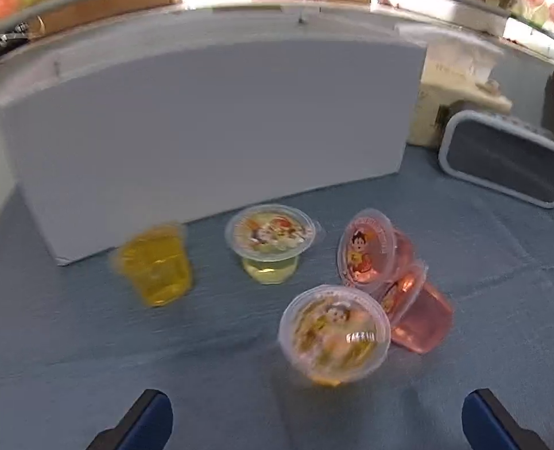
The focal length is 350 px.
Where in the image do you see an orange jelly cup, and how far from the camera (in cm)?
[334, 334], 14.0 cm

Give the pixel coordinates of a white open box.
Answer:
[205, 134]

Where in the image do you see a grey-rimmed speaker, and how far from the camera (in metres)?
(507,159), 0.271 metres

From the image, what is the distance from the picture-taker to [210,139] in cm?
21.2

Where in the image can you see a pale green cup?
(271, 245)

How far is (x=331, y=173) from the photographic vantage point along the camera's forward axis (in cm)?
27.0

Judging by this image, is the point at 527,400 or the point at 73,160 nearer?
the point at 527,400

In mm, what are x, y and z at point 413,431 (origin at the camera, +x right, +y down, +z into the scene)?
(61, 92, 130)

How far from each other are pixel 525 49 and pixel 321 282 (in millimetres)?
659

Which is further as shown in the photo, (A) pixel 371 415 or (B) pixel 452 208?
(B) pixel 452 208

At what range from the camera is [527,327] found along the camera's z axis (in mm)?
173

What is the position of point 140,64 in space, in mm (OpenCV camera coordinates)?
(-73, -87, 165)

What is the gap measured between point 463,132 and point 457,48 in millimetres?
102

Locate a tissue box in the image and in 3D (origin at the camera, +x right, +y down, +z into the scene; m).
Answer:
(452, 94), at (0.166, -0.137, 0.303)

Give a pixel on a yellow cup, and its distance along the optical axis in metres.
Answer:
(157, 263), 0.179 metres

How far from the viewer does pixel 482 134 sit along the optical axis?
0.886 ft

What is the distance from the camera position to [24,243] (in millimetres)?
232

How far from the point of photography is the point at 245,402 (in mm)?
145

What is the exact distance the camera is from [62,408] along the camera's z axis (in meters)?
0.136

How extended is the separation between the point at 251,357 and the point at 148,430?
0.083 metres

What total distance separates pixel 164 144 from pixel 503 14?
2.045 feet

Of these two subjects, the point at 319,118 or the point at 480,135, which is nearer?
the point at 319,118

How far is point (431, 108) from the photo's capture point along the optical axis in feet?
1.040
